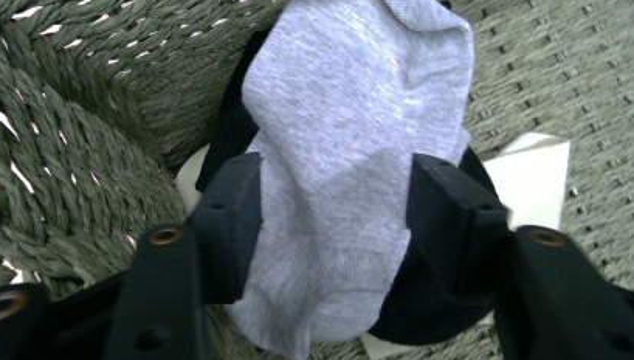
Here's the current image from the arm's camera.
Input: Check whether the distance from the camera to the grey sock at x=357, y=149 exceeds 5.6 cm.
Output: Yep.
Input: Guess how far the black sock at x=427, y=320 is from the lens.
Output: 14.5 cm.
Input: Find the depth of the surface at x=349, y=190.
Output: 12.4 cm.
